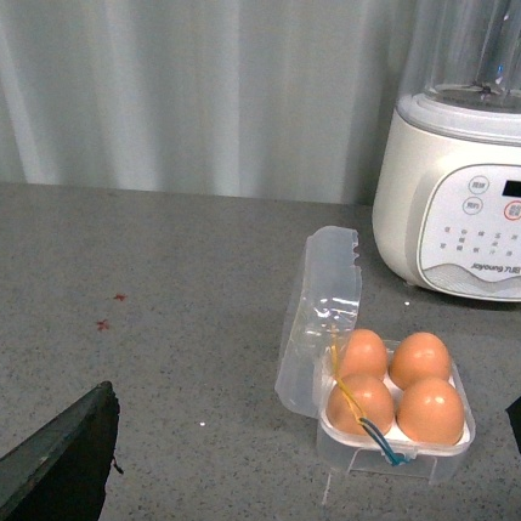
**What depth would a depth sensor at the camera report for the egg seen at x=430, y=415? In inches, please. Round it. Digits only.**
11

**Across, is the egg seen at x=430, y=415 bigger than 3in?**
no

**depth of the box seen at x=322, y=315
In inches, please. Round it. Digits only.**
10

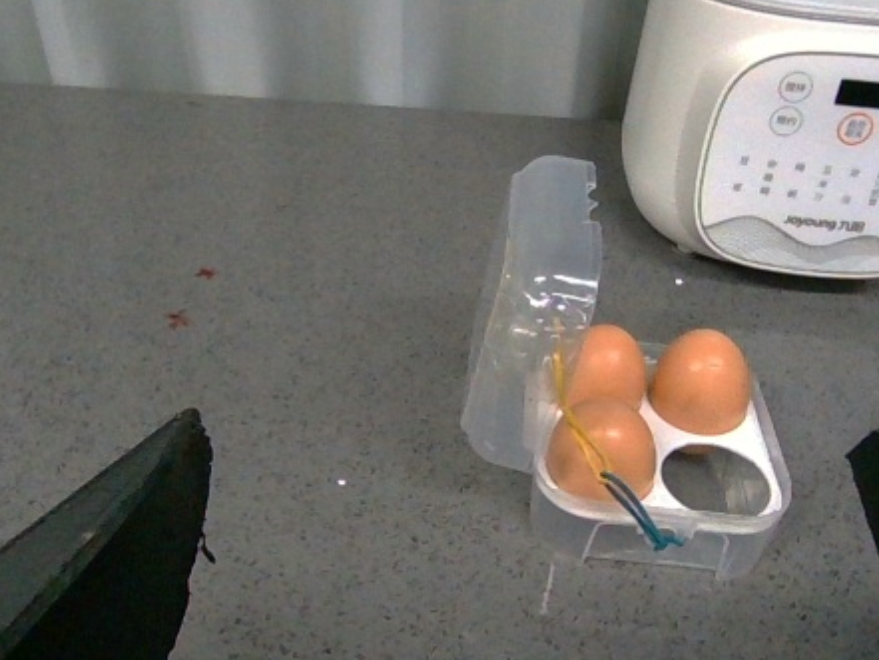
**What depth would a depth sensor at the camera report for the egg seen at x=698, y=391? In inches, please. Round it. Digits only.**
13

